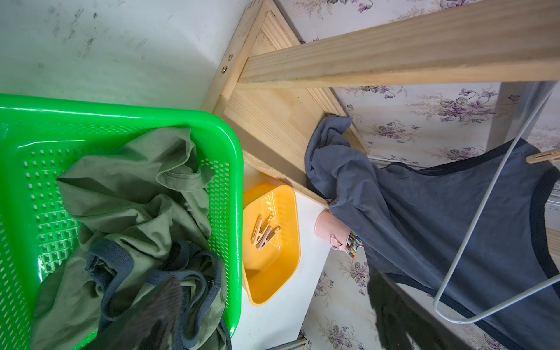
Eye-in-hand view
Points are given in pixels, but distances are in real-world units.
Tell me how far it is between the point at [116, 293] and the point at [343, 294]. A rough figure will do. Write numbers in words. Seventy-six centimetres.
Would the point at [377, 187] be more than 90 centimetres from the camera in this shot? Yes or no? No.
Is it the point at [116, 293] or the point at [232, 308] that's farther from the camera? The point at [232, 308].
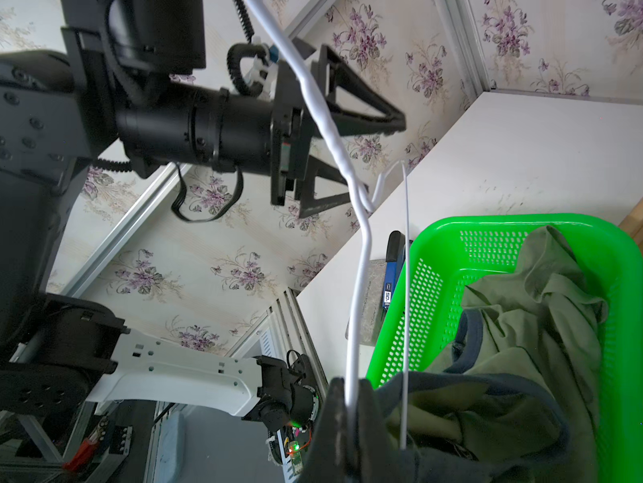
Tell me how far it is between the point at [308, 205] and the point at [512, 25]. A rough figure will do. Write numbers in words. Sixty-one centimetres.
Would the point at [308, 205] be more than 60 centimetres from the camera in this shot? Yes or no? No.
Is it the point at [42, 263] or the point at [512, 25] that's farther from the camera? The point at [512, 25].
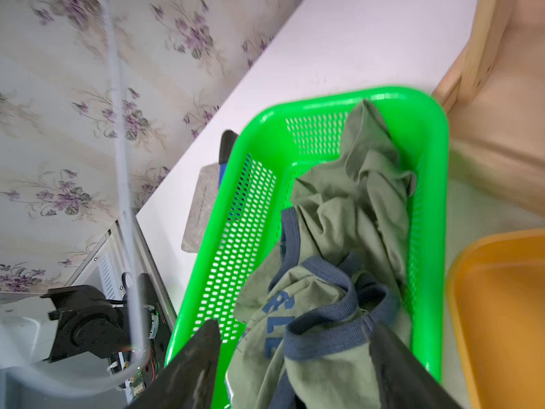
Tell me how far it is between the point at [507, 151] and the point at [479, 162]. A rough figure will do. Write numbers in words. Seven centimetres.
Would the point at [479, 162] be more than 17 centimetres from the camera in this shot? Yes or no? Yes.
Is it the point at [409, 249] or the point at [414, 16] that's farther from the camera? The point at [414, 16].
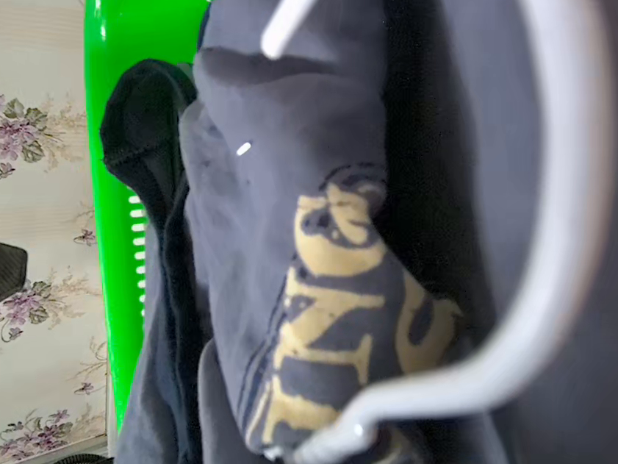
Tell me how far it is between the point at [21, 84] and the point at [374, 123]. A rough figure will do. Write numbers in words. Fifty-six centimetres.
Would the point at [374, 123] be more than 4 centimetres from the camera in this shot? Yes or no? Yes.
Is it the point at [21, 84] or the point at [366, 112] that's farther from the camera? The point at [21, 84].
